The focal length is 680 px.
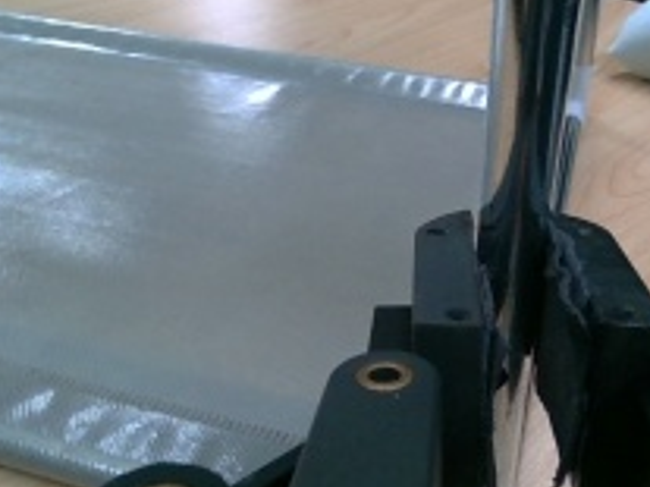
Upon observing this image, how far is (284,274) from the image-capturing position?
24.7 centimetres

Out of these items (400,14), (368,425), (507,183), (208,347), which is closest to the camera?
(368,425)

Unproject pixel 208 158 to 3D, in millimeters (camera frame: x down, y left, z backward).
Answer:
(-37, 49, -314)

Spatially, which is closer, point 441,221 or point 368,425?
point 368,425

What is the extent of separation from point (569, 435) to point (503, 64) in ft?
0.153

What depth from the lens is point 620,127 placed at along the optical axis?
332 millimetres

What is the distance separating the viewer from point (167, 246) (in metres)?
0.264

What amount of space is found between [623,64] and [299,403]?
0.997 ft

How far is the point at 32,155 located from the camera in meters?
0.322

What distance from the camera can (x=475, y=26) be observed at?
0.453 m

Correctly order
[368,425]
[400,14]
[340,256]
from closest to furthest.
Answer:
[368,425]
[340,256]
[400,14]

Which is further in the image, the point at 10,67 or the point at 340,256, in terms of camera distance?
the point at 10,67

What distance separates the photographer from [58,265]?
257 millimetres

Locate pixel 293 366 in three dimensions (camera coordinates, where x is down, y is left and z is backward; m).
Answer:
(0.037, 0.009, -0.211)

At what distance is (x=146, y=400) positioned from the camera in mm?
203

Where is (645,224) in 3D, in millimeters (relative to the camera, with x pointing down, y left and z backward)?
(-8, -131, -261)

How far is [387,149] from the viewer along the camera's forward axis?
0.317 m

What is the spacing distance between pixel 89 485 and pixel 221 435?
3.4 cm

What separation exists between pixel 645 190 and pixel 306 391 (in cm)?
17.9

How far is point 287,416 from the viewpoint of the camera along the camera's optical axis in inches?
7.68

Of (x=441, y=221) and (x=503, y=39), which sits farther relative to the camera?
(x=441, y=221)

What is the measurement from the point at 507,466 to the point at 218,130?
0.832 ft

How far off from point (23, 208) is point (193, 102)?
10.8 centimetres
